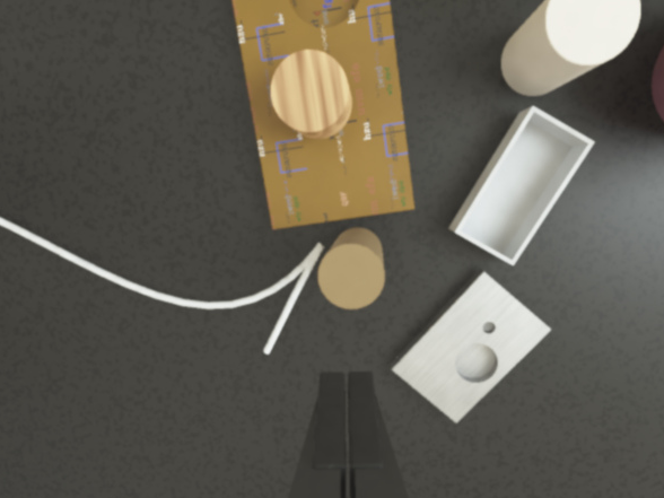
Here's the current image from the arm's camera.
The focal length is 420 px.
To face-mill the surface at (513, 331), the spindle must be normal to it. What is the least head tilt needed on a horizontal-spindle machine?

90°

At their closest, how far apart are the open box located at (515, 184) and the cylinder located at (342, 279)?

0.048 meters

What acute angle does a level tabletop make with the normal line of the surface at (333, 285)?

90°

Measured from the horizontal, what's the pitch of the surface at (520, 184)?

0°

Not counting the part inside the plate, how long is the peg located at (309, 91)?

0.036 meters

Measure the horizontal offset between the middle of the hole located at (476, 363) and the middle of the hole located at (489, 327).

0.027 meters

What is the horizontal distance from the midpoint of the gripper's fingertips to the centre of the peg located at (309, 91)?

0.116 meters

